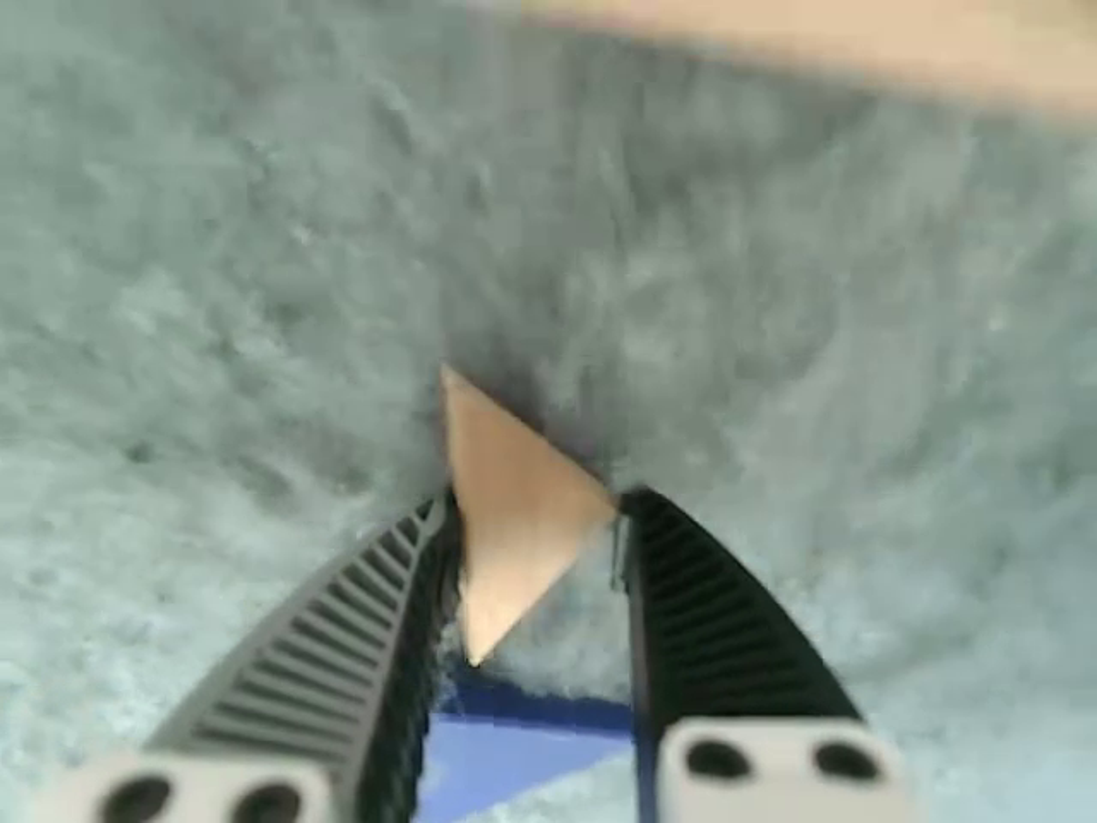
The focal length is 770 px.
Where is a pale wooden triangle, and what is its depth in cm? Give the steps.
Position in the image: (499, 455)
Endpoints: (462, 515), (616, 502)
Apparent span = √((616 − 462)² + (515 − 502)²) = 155 px
Actual span ≈ 2.4 cm
Depth = focal length × actual span / apparent span = 770 × 2.4 / 155 = 11.9 cm
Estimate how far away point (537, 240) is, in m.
0.10
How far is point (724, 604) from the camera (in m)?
0.10
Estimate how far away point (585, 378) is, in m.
0.11
